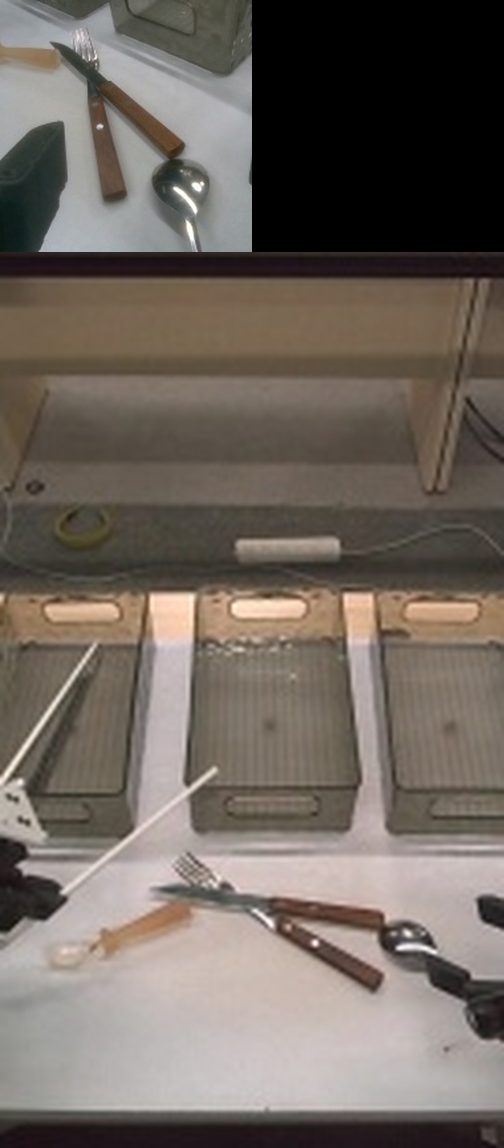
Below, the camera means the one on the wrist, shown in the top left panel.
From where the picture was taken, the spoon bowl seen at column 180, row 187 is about 0.183 metres away.
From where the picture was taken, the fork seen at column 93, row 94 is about 0.258 metres away.
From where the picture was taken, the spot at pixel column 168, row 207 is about 0.186 metres away.
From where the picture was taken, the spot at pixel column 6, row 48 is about 0.317 metres away.
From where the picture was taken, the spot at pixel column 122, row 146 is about 0.225 metres away.
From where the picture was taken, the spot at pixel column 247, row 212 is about 0.177 metres away.
